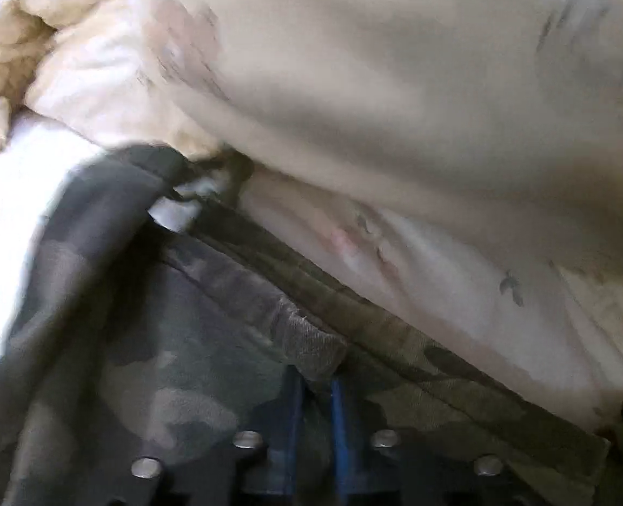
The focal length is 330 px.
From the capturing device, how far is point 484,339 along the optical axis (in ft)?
0.417

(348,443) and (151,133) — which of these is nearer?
(348,443)

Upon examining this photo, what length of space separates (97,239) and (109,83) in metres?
0.223

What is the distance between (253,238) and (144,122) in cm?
14.9

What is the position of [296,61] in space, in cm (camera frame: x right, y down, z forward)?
(-0.4, -5.0, 7.6)

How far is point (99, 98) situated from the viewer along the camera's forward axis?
0.246 metres

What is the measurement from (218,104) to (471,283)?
136 mm

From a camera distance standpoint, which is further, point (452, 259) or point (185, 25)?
point (452, 259)

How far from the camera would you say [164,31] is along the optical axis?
0.106 meters

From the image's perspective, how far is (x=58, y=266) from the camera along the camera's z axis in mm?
105

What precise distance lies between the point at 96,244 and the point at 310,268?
0.094 metres

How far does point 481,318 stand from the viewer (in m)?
0.134

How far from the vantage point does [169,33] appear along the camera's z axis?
0.105 meters

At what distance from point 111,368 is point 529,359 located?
189mm

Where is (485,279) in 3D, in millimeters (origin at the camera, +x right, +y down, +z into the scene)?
(84, 11, 146)

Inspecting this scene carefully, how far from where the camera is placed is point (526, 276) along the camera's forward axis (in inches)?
5.70

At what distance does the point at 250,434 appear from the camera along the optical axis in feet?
0.251

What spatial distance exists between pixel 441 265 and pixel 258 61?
12.0 cm

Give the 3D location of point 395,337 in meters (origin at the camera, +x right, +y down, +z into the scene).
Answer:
(0.034, 0.034, 0.130)

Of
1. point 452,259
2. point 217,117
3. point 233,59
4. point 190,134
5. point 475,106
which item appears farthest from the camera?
point 190,134

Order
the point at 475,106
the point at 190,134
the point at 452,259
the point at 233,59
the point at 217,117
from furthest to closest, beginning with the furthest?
1. the point at 190,134
2. the point at 452,259
3. the point at 217,117
4. the point at 233,59
5. the point at 475,106

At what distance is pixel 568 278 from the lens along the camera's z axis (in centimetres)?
13.7

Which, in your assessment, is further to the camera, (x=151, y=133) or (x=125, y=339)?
(x=151, y=133)
